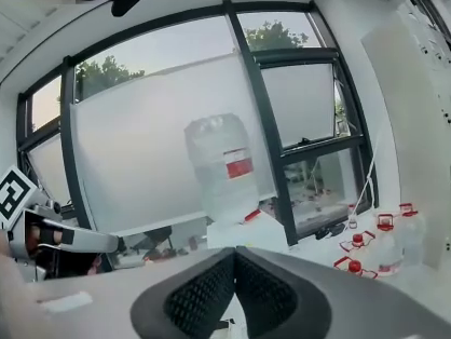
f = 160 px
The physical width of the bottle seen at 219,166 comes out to 21.6 cm.
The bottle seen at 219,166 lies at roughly 58.5 cm from the camera.
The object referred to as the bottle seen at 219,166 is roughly 42.5 cm long.
